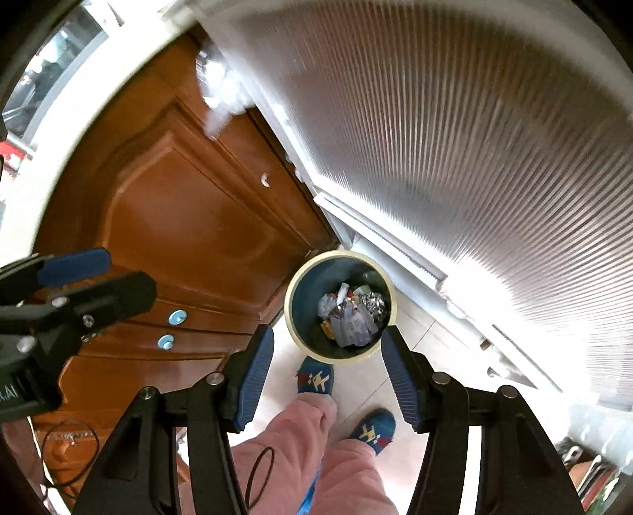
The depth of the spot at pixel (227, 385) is 0.072 metres.
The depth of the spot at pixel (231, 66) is 0.178 metres.
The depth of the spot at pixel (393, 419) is 0.574 metres.
